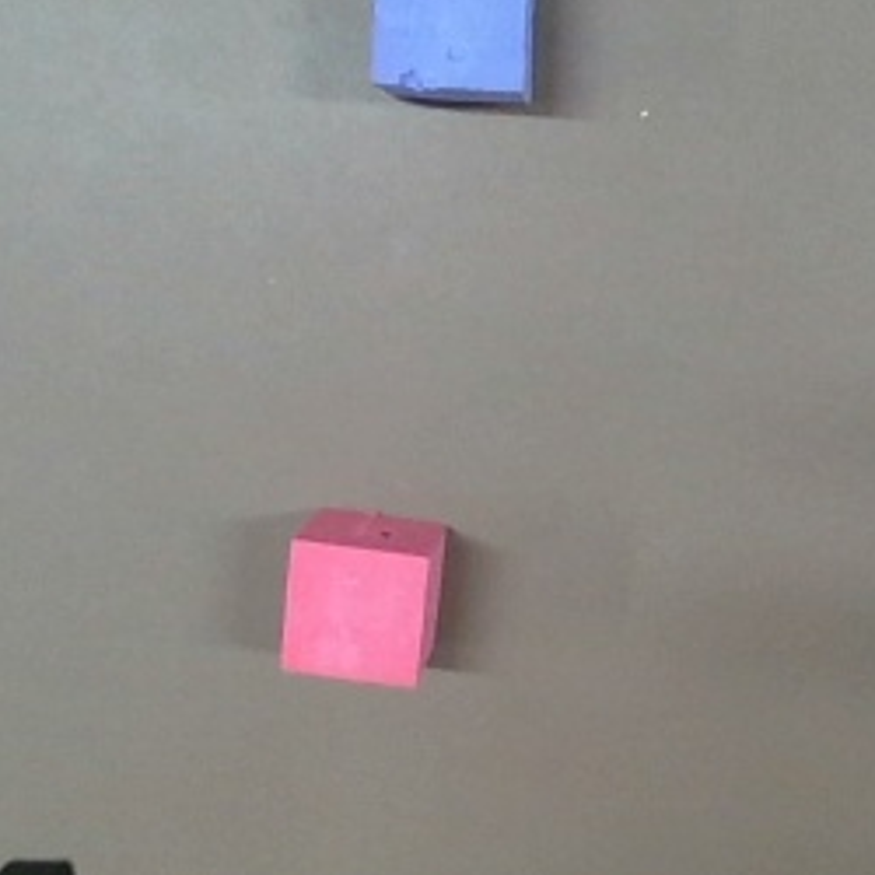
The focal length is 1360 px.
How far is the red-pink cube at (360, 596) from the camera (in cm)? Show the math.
True size ≈ 6.2 cm
Endpoints: (290, 587), (435, 606)
Size in the image = √((435 − 290)² + (606 − 587)²) = 146 px
Distance = focal length × true size ÷ size in the image = 1360 × 6.2 ÷ 146 = 57.8 cm
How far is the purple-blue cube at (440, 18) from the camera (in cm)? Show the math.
True size ≈ 6.3 cm
Endpoints: (374, 16), (532, 21)
Size in the image = √((532 − 374)² + (21 − 16)²) = 158 px
Distance = focal length × true size ÷ size in the image = 1360 × 6.3 ÷ 158 = 54.2 cm
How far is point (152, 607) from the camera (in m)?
0.64
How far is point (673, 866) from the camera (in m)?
0.65
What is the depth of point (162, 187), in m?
0.61
